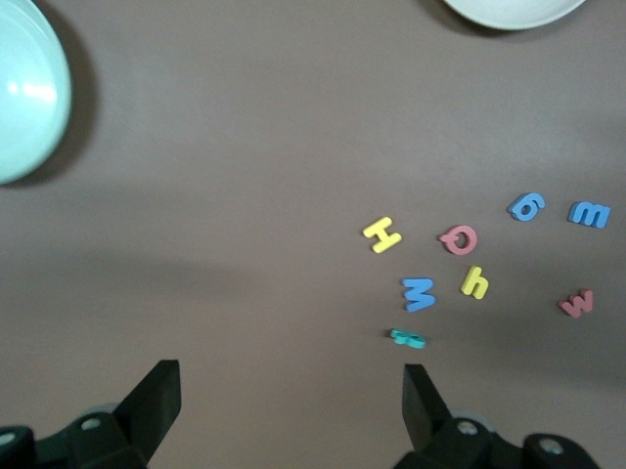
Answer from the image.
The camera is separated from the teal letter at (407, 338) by 419 mm.
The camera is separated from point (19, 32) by 362 mm.
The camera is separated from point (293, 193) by 405 mm.
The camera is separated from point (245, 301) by 423 mm.
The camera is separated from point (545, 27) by 385 mm.
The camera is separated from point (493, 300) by 433 mm.
